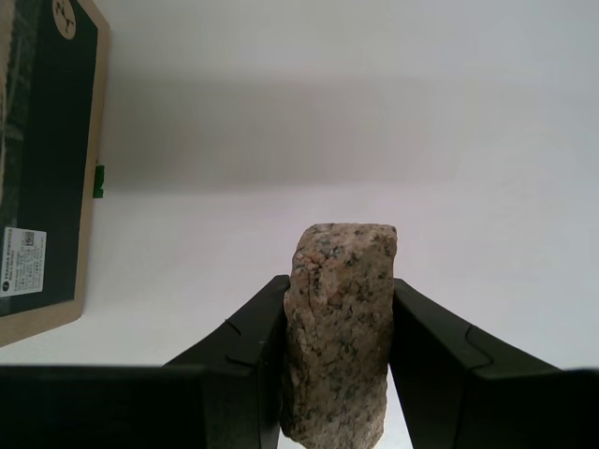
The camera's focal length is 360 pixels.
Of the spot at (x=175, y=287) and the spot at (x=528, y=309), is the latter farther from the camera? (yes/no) yes
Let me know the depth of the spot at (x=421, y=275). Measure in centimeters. 26.0 cm
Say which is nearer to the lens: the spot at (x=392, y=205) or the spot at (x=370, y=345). the spot at (x=370, y=345)
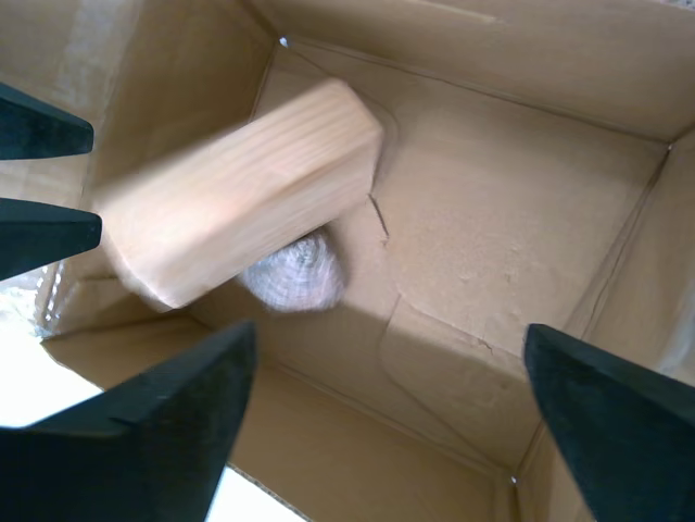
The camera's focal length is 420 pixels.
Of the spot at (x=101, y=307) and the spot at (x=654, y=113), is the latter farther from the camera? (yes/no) no
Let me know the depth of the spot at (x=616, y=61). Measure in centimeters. 15.3 cm
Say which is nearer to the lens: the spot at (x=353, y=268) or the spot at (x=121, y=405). the spot at (x=121, y=405)
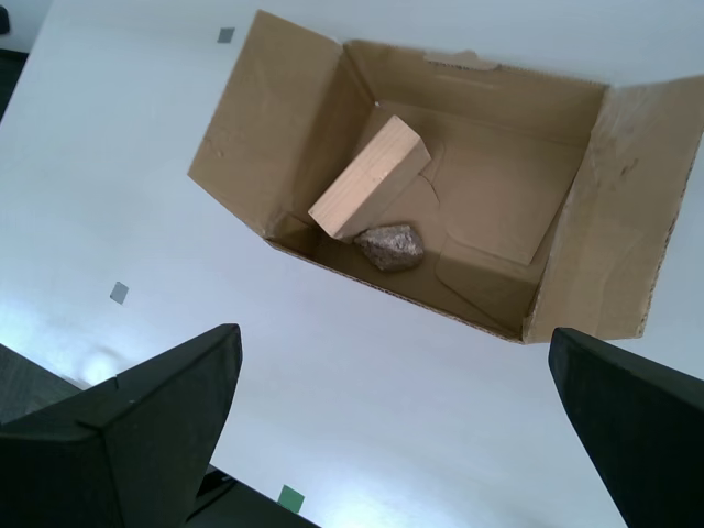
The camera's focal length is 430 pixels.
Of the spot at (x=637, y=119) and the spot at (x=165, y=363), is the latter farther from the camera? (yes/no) no
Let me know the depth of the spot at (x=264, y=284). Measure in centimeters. 49.2 cm
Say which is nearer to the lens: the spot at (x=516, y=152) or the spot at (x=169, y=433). the spot at (x=169, y=433)
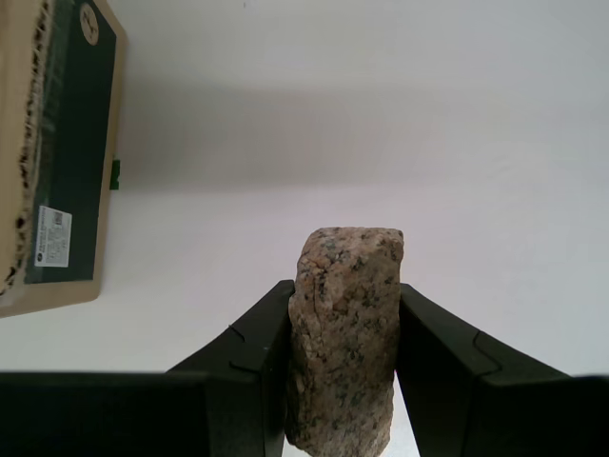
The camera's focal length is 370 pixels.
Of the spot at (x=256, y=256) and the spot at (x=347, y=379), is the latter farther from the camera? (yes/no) no
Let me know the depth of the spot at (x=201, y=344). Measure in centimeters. 26.3 cm
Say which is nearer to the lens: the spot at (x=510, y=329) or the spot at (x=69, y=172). the spot at (x=69, y=172)
